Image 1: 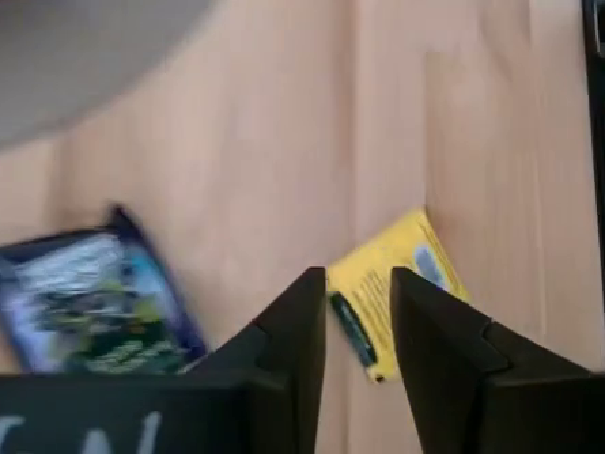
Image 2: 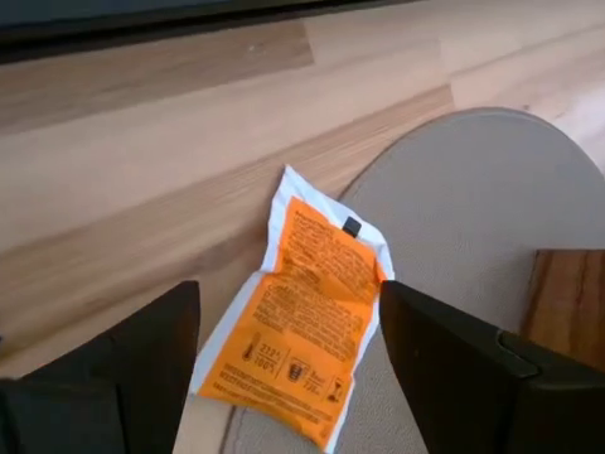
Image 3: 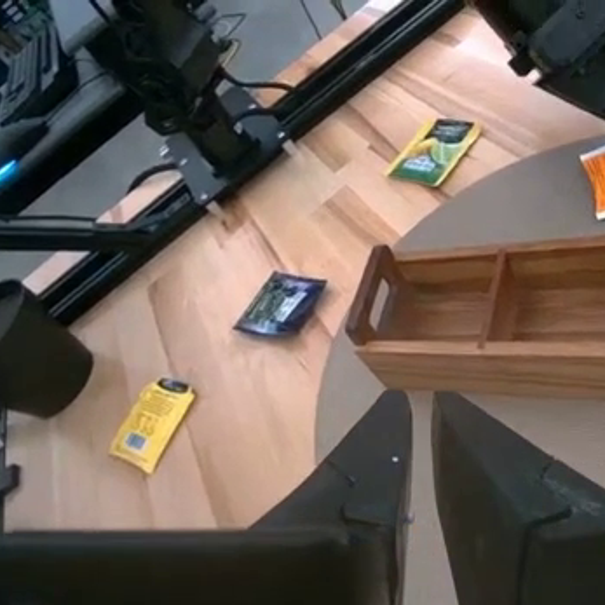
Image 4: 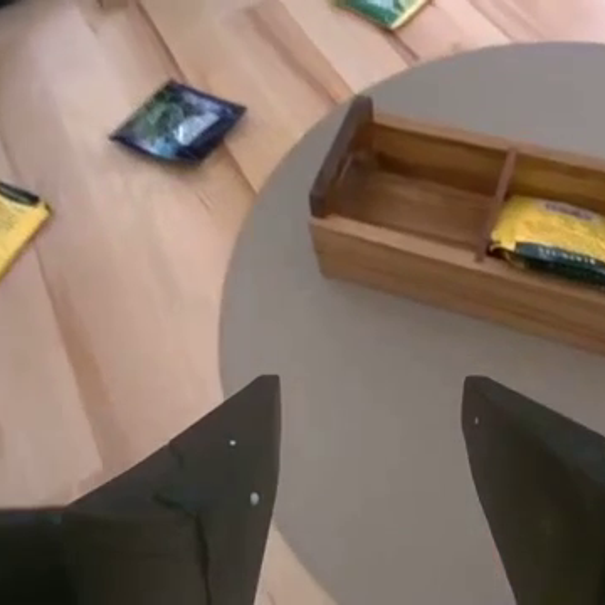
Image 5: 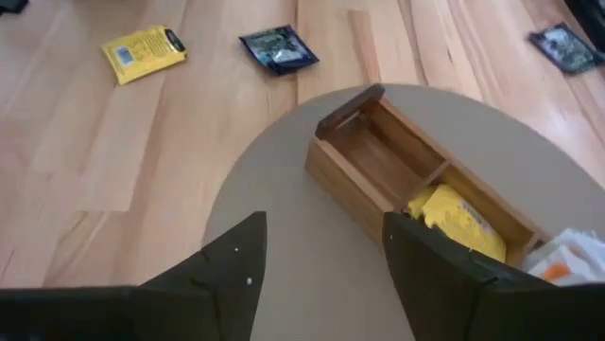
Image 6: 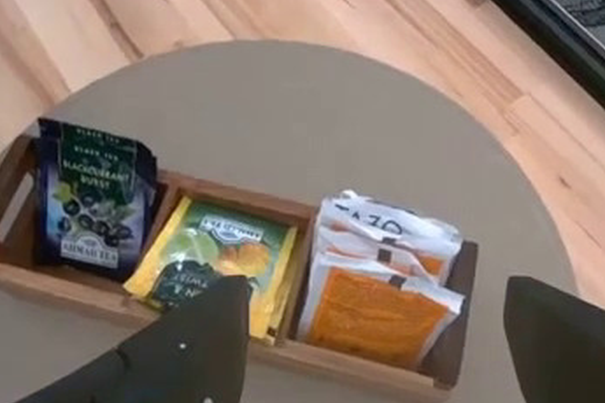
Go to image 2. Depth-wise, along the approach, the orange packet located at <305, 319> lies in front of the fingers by 1.5 centimetres.
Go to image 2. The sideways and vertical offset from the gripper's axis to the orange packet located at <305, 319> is 0.6 centimetres to the right and 1.5 centimetres down.
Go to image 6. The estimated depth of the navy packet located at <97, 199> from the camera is 29.8 centimetres.
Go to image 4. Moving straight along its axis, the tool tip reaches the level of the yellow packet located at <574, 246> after 13.8 centimetres.
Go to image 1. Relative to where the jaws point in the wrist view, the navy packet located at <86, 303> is 3.6 centimetres down.
